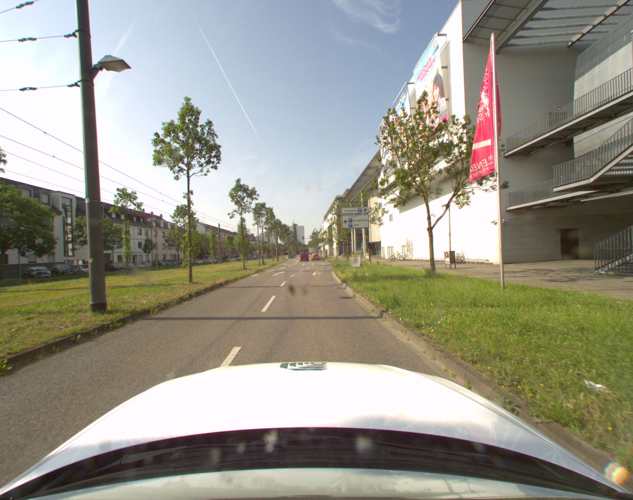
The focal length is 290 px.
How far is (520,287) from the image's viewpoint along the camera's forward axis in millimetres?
9694

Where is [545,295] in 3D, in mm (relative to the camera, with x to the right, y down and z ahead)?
(5482, 1084, 7274)

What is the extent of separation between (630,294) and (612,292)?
1.46 feet

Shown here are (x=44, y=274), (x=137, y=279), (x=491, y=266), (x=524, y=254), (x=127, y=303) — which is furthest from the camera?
(x=44, y=274)

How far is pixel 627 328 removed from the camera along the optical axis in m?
4.50

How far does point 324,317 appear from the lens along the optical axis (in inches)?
274

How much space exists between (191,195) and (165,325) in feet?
30.8

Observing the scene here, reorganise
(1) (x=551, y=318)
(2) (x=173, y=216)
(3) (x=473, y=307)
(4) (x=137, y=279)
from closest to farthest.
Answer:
(1) (x=551, y=318), (3) (x=473, y=307), (4) (x=137, y=279), (2) (x=173, y=216)

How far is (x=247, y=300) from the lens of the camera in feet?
31.6

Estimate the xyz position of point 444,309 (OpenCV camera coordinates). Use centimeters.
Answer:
(268, 125, 625)

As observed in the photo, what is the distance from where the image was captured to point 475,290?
836cm

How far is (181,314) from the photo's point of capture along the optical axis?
7319 millimetres

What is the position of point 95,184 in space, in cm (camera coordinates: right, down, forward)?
(-549, -159, 674)

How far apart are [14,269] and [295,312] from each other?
47.2 metres

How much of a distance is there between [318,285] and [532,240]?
18.3 meters

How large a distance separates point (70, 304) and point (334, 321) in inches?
310

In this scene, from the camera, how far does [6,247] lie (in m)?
25.7

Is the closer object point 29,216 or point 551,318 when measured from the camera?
point 551,318

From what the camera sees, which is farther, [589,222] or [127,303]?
[589,222]

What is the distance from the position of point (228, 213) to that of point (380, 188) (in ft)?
51.8

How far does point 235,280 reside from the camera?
16851 mm

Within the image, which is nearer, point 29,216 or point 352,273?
point 352,273

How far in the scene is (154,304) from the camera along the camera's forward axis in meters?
7.98
